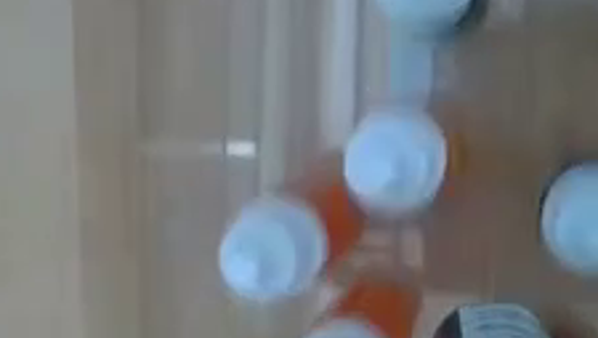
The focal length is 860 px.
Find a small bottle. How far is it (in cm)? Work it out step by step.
Pixel: (591, 200)
Edges: (594, 163), (594, 275)
Size in pixels = 275 - 163 = 112 px
Real size ≈ 2.0 cm
Depth = focal length × real size / size in pixels = 860 × 2.0 / 112 = 15.4 cm
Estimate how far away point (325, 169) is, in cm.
18.0
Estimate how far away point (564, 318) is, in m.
0.181
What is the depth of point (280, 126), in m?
0.180
